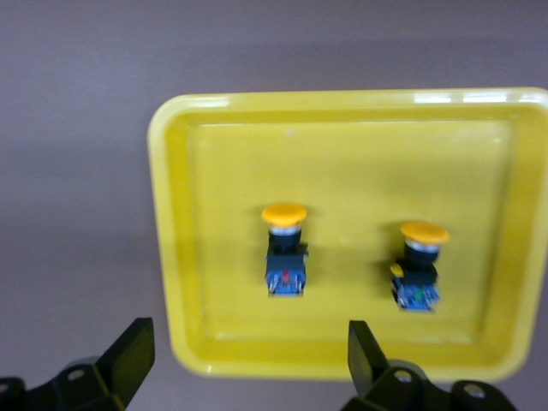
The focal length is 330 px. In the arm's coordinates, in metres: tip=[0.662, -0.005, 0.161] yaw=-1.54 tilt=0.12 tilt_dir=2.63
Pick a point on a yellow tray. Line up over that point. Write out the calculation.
Yellow tray: at (372, 160)
Where the gripper would land: (271, 243)
Offset right in the image ≈ 0.088 m
Offset up in the image ≈ 0.069 m
Image right, in the arm's axes = (cos(yaw), sin(yaw)) = (cos(-1.54), sin(-1.54)) = (0.031, -1.000)
Image up, in the arm's axes = (-sin(yaw), cos(yaw)) = (1.000, 0.031)
Move = offset right * image right + offset up * image up = 0.088 * (0.031, -1.000) + 0.069 * (1.000, 0.031) = (0.072, -0.086) m
Target = tip + move = (0.662, -0.005) + (0.072, -0.086) = (0.734, -0.091) m
Distance to move = sqrt(0.072^2 + (-0.086)^2) = 0.112 m
Lined up to begin with (within 0.02 m)? 0.112 >= 0.02, so no
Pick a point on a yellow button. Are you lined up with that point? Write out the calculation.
Yellow button: at (288, 214)
Where the gripper would land: (271, 243)
Offset right in the image ≈ 0.014 m
Offset up in the image ≈ 0.026 m
Image right, in the arm's axes = (cos(yaw), sin(yaw)) = (cos(-1.54), sin(-1.54)) = (0.031, -1.000)
Image up, in the arm's axes = (-sin(yaw), cos(yaw)) = (1.000, 0.031)
Move = offset right * image right + offset up * image up = 0.014 * (0.031, -1.000) + 0.026 * (1.000, 0.031) = (0.026, -0.013) m
Target = tip + move = (0.662, -0.005) + (0.026, -0.013) = (0.688, -0.018) m
Distance to move = sqrt(0.026^2 + (-0.013)^2) = 0.029 m
Lined up (within 0.02 m)? 0.029 >= 0.02, so no
